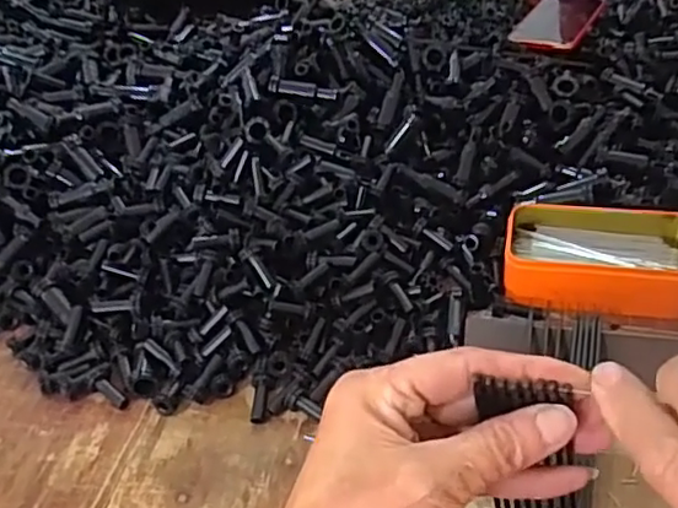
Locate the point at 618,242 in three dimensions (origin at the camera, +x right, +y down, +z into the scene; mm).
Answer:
(234, -10, 599)

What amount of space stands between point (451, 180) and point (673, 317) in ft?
0.72

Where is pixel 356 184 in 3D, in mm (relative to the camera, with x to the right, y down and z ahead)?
(16, -60, 630)

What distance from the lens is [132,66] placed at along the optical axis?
30.75 inches

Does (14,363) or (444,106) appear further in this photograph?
(444,106)

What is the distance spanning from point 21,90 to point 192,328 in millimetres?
361

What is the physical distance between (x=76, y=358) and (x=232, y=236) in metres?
0.15

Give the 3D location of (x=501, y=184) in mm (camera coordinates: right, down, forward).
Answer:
(147, -62, 646)

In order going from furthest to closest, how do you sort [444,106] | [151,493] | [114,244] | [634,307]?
1. [444,106]
2. [114,244]
3. [634,307]
4. [151,493]

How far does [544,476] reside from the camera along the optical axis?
0.926 ft

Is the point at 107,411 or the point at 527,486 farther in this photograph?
the point at 107,411

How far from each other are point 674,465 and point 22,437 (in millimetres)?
468

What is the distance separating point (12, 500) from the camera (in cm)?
49.8

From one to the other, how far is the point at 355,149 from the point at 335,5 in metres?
0.24

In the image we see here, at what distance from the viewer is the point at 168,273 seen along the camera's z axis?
0.60m

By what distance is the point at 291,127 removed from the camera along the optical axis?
2.211 feet

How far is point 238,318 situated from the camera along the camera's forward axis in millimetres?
554

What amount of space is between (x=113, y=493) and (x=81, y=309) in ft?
0.51

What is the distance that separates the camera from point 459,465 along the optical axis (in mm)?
249

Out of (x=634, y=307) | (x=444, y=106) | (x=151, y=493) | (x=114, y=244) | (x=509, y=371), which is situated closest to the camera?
(x=509, y=371)

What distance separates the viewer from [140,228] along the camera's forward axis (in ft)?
2.00

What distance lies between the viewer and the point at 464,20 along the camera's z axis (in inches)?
31.55

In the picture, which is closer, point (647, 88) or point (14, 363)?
point (14, 363)
